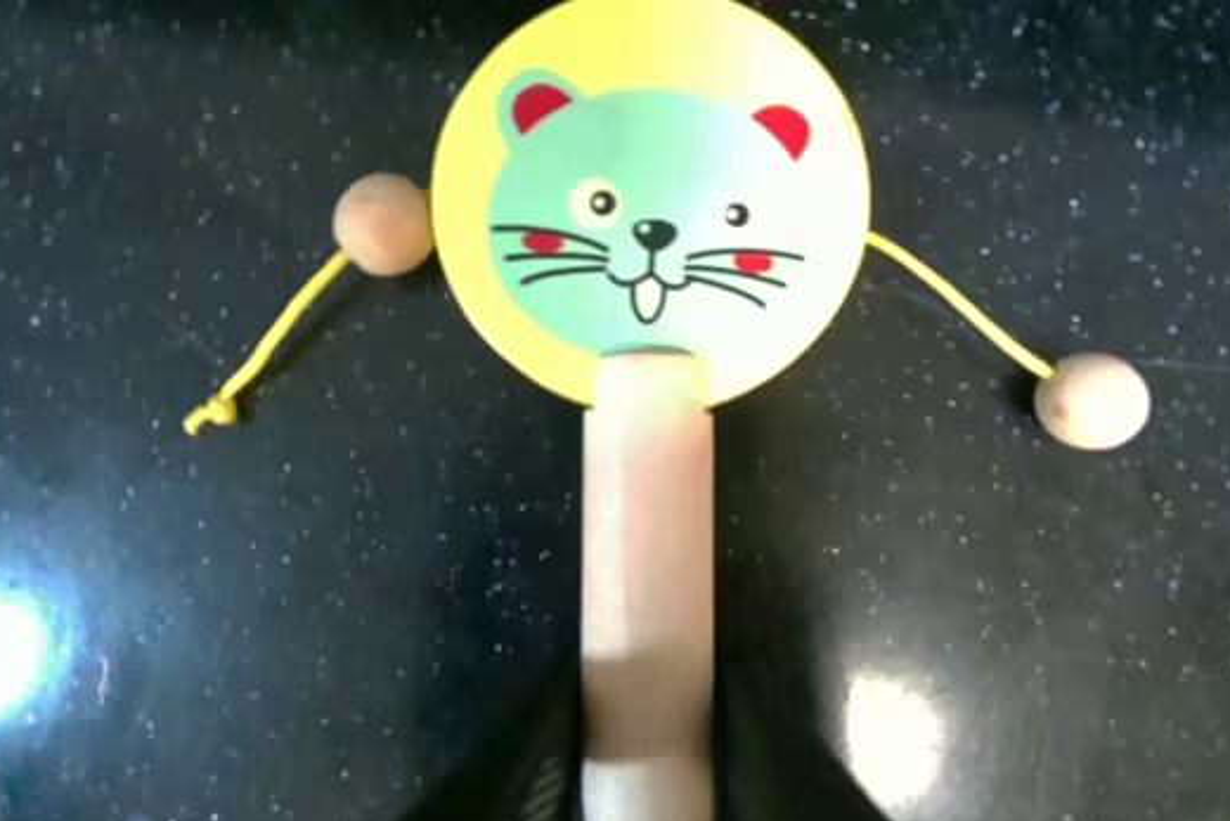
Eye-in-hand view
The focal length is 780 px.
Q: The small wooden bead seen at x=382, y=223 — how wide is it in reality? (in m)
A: Around 0.010 m
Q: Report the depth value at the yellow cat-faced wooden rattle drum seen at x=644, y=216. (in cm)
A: Around 8.7 cm
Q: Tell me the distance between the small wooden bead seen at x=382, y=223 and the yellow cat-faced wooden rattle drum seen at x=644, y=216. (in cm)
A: Around 2.9 cm
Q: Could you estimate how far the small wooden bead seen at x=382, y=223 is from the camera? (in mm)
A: Around 86 mm
